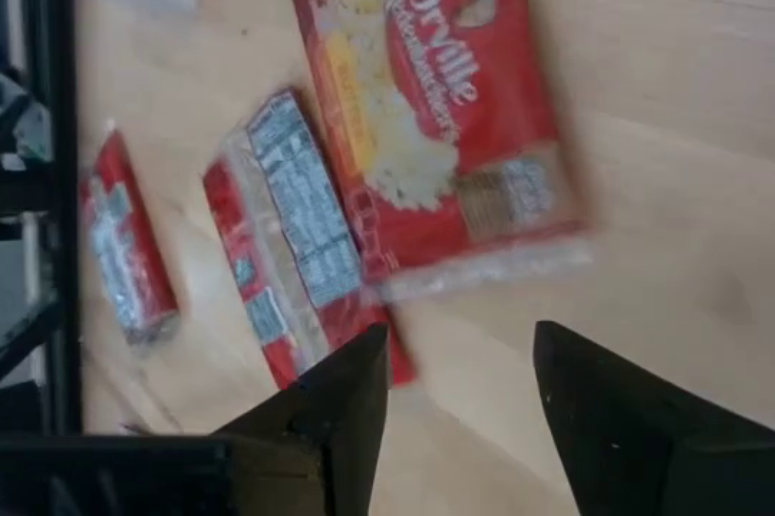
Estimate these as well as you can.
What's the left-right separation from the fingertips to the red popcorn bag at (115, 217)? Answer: Left by 261 mm.
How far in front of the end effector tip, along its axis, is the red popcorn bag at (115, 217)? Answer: Approx. 277 mm.
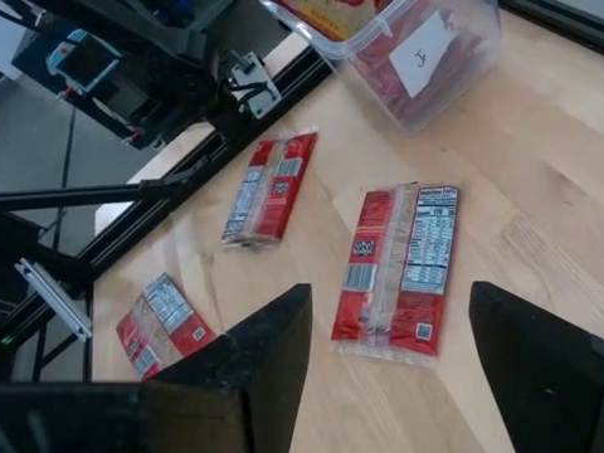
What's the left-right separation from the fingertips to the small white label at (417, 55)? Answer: Right by 52 mm.
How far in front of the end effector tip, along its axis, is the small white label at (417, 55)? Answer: Approx. 321 mm.
